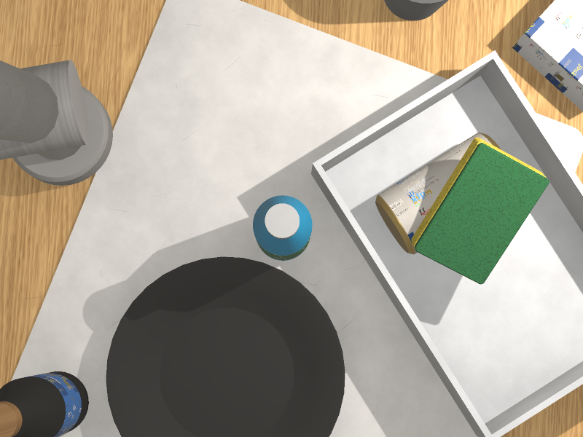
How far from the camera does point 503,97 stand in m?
1.112

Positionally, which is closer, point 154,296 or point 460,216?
point 460,216

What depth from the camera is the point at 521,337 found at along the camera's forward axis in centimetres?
111.8

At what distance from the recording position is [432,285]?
3.683 ft

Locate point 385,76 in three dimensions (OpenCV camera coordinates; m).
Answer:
(0.093, -0.141, 1.145)

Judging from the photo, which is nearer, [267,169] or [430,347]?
[430,347]

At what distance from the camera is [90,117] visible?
3.626 ft

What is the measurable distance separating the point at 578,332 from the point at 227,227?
35.6 cm

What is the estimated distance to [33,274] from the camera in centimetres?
112.8

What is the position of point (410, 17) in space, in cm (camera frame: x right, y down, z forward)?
(11.7, -19.7, 113.0)

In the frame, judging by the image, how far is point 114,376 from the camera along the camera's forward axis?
109.5 centimetres

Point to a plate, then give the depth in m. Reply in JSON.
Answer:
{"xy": [225, 356], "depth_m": 1.115}

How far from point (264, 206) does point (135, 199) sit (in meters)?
0.165

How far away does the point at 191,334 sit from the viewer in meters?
1.117

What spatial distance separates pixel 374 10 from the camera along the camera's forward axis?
1154mm

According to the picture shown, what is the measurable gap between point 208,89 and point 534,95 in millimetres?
323

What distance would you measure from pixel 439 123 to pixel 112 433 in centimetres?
43.9
